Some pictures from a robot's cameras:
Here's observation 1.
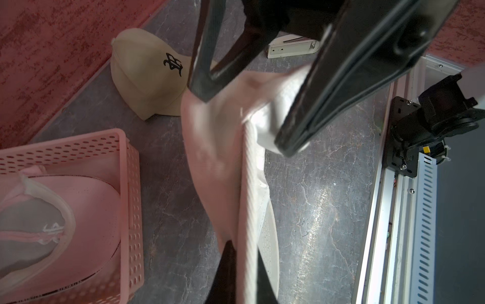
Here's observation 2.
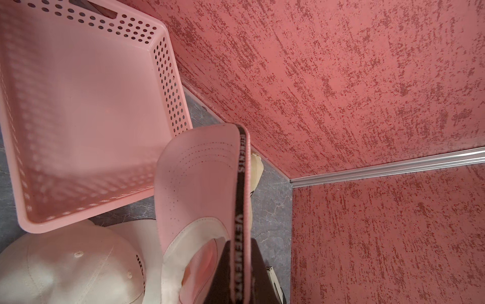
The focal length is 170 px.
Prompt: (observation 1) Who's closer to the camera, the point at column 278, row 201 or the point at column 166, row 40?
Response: the point at column 278, row 201

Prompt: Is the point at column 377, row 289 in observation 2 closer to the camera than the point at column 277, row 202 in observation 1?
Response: nope

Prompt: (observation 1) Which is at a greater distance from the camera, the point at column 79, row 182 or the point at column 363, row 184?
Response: the point at column 363, row 184

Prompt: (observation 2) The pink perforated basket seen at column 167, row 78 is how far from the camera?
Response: approximately 0.401 m

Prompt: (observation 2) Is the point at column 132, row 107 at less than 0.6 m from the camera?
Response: yep

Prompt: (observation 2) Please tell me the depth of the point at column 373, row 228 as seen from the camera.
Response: approximately 0.618 m

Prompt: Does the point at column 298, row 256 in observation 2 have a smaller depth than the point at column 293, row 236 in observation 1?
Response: nope

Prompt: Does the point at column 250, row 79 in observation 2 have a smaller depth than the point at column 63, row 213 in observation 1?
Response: nope

